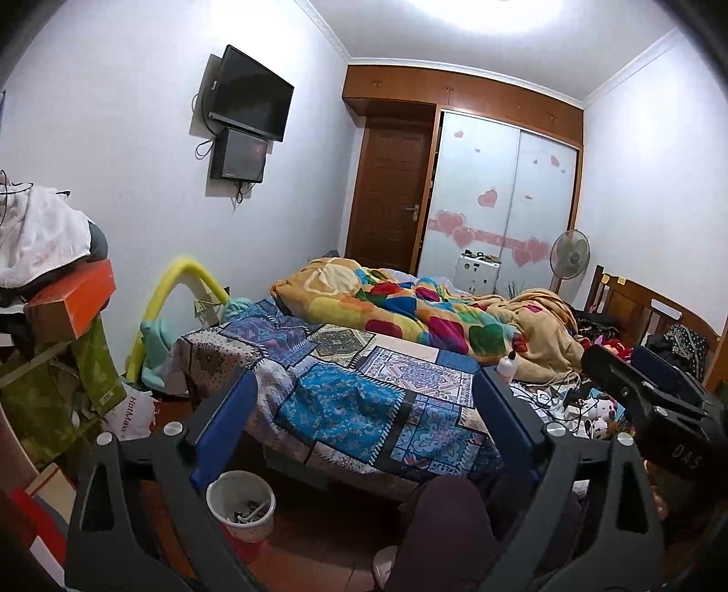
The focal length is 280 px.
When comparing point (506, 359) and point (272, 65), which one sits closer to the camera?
point (506, 359)

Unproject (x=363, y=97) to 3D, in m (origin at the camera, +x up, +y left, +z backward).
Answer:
(1.993, 0.007, -2.342)

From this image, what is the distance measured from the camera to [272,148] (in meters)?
1.689

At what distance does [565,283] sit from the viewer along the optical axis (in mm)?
2192

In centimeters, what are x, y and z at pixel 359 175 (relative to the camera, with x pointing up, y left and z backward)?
(143.5, 5.7, -317.9)

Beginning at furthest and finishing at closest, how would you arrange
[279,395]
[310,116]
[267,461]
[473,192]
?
[473,192] → [310,116] → [267,461] → [279,395]

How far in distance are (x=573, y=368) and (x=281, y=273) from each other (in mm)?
2164

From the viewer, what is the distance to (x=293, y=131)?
1.846 meters

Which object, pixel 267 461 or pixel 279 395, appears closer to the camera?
pixel 279 395

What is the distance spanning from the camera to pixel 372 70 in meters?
2.223

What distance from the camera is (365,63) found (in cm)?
220.1

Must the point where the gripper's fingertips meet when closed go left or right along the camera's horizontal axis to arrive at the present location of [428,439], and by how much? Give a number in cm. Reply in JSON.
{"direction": "right", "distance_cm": 14.8}

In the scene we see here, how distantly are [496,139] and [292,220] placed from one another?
204.9 centimetres

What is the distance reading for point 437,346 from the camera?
37.61 inches

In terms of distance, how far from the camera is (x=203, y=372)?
660mm

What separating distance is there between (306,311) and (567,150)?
9.359 feet

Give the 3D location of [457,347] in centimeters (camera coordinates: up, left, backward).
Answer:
(-18.9, -32.4, -93.2)

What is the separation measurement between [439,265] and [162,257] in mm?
2273

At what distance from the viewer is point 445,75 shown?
6.759ft

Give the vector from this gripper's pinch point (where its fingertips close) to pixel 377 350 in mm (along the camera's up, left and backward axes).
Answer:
(-140, -40, -715)

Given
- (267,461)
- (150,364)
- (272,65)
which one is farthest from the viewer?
(272,65)

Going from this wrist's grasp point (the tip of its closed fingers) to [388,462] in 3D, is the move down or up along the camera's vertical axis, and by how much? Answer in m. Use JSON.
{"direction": "down", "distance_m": 0.346}

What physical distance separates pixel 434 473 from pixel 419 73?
308.1 centimetres

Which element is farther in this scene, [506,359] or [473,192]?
[473,192]

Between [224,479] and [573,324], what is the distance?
59.57 inches

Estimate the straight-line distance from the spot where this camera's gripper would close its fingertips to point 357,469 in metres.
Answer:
0.552

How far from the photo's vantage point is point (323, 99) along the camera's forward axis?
2091mm
